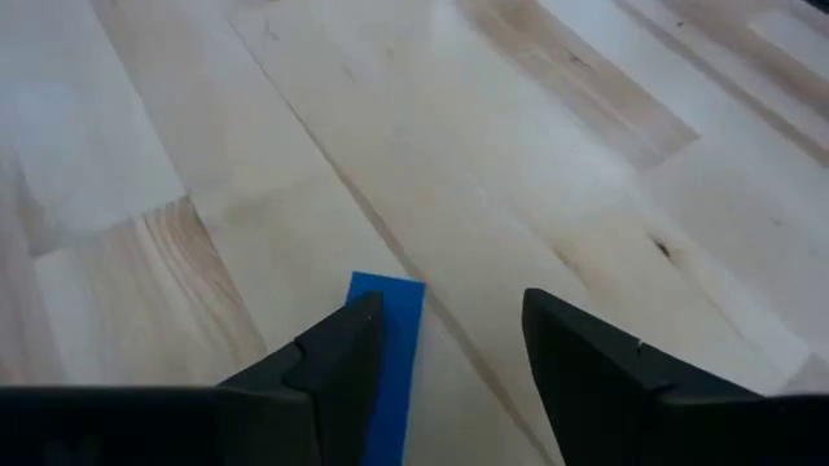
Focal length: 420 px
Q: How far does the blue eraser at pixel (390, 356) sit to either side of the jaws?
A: About 1.7 cm left.
